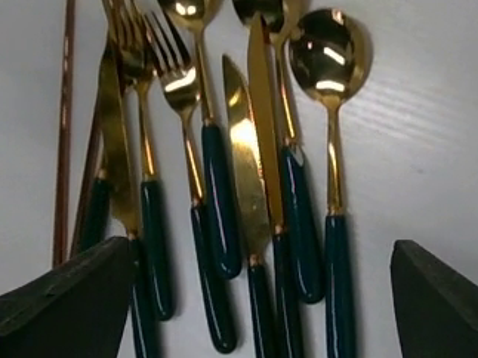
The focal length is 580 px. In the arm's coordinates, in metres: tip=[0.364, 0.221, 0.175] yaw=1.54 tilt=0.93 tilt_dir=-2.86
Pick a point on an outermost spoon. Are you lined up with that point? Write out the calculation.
Outermost spoon: at (330, 55)
Spot straight below the gripper: (388, 214)
Gap right in the picture ~ -0.022 m
Gap up in the picture ~ 0.076 m
Picture right, in the arm's axes = (cos(yaw), sin(yaw)) = (cos(1.54), sin(1.54)) = (0.031, 1.000)
Picture up, in the arm's axes = (-sin(yaw), cos(yaw)) = (-1.000, 0.031)
Move = gap right * picture right + gap up * picture up = -0.022 * (0.031, 1.000) + 0.076 * (-1.000, 0.031) = (-0.077, -0.020) m
New position = tip + move = (0.364, 0.221) + (-0.077, -0.020) = (0.287, 0.201) m
Length of the move = sqrt((-0.077)**2 + (-0.020)**2) = 0.080 m
Lined up (within 0.02 m)? 0.080 >= 0.02, so no
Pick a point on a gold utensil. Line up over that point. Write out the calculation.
Gold utensil: at (172, 61)
Spot straight below the gripper: (388, 214)
Gap right in the picture ~ -0.120 m
Gap up in the picture ~ 0.083 m
Picture right, in the arm's axes = (cos(yaw), sin(yaw)) = (cos(1.54), sin(1.54)) = (0.031, 1.000)
Picture up, in the arm's axes = (-sin(yaw), cos(yaw)) = (-1.000, 0.031)
Move = gap right * picture right + gap up * picture up = -0.120 * (0.031, 1.000) + 0.083 * (-1.000, 0.031) = (-0.087, -0.117) m
New position = tip + move = (0.364, 0.221) + (-0.087, -0.117) = (0.277, 0.104) m
Length of the move = sqrt((-0.087)**2 + (-0.117)**2) = 0.146 m
Lined up already (within 0.02 m)? 0.146 >= 0.02, so no
